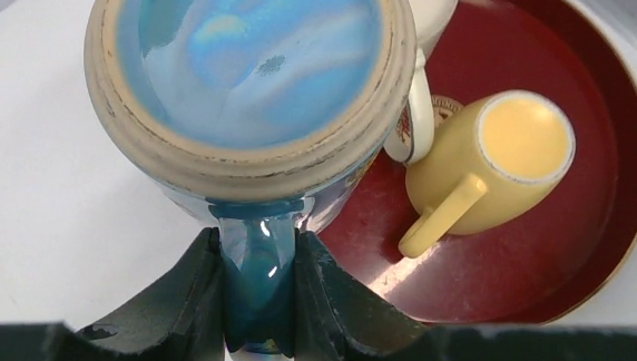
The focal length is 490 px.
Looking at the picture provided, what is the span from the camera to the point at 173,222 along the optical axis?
35.9 centimetres

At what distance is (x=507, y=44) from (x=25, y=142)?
40.4 centimetres

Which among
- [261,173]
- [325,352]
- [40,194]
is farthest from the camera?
[40,194]

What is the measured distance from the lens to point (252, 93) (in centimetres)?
10.7

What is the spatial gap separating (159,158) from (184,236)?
0.267 metres

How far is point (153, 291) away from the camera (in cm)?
9.0

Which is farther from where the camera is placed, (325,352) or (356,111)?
(356,111)

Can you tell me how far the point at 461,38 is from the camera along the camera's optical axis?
41.4cm

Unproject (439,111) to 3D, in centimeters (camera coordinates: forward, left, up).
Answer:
(39.3, -9.4, 5.4)

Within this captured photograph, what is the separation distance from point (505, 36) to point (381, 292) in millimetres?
238

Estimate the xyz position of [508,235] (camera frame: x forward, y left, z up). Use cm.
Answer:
(37.2, -14.0, -4.1)

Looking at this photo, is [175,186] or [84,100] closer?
[175,186]

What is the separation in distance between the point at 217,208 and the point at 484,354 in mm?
85

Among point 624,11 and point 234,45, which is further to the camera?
point 624,11

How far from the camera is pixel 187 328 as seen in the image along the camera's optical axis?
73 millimetres

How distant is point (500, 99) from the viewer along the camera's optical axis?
286 millimetres

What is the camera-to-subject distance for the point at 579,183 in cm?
38.6

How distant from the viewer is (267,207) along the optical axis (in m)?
0.111

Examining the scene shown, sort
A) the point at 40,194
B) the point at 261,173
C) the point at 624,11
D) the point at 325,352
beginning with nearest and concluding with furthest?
1. the point at 325,352
2. the point at 261,173
3. the point at 40,194
4. the point at 624,11

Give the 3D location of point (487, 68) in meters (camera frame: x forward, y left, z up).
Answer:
(0.408, -0.137, 0.092)

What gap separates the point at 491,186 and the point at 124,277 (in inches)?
10.18

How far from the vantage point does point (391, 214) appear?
37.0cm
